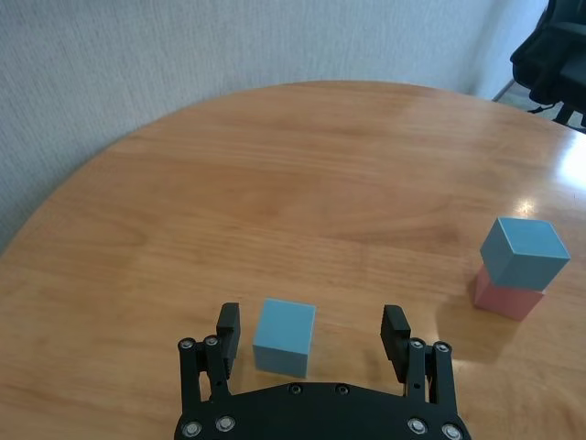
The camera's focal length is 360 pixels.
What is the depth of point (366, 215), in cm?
30.4
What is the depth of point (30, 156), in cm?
33.3
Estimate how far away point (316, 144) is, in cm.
38.3
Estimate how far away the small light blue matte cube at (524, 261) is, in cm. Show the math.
Real size: about 4.1 cm
Edges: (521, 288), (529, 219)
Size in the image = sqrt((529 - 521)^2 + (288 - 219)^2) = 69 px
Depth = focal length * real size / size in the image = 360 * 4.1 / 69 = 21.4 cm
